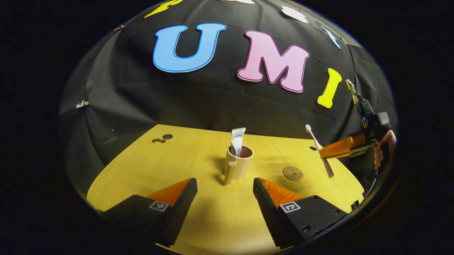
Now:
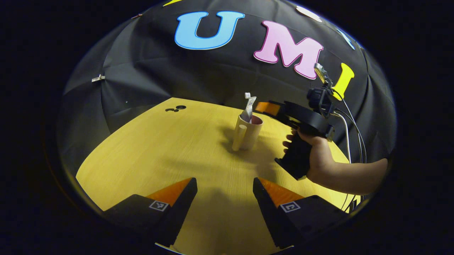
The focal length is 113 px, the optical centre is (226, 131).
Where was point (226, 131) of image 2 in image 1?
[217, 160]
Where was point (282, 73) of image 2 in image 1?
[268, 90]
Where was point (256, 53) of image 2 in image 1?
[240, 71]
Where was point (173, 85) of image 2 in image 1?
[157, 111]
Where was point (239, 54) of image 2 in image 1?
[222, 75]
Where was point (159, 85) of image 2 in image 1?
[143, 111]
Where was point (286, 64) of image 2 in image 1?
[271, 80]
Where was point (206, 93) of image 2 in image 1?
[191, 118]
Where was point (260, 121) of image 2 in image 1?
[250, 152]
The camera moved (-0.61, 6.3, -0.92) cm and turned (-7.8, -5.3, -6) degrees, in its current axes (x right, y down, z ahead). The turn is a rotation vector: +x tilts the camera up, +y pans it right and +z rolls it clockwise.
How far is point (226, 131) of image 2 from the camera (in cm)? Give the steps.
Match in image 1: (217, 160)
Lens distortion: too large to triangulate
Estimated depth ≈ 41.2 cm
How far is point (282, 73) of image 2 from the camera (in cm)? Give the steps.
Match in image 1: (268, 90)
Lens distortion: too large to triangulate
Estimated depth ≈ 42.5 cm
